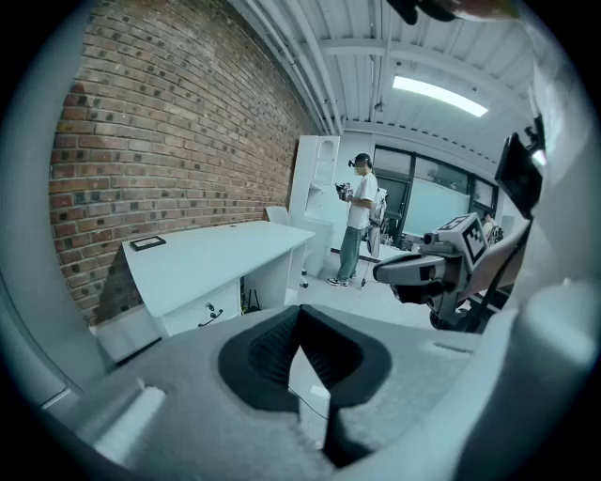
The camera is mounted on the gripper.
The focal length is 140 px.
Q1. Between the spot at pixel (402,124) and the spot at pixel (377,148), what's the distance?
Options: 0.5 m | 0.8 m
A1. 0.8 m

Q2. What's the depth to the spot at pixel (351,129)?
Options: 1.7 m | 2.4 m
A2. 2.4 m

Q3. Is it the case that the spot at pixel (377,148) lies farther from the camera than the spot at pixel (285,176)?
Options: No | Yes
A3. Yes

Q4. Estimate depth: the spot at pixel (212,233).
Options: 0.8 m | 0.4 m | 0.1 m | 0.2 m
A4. 0.8 m

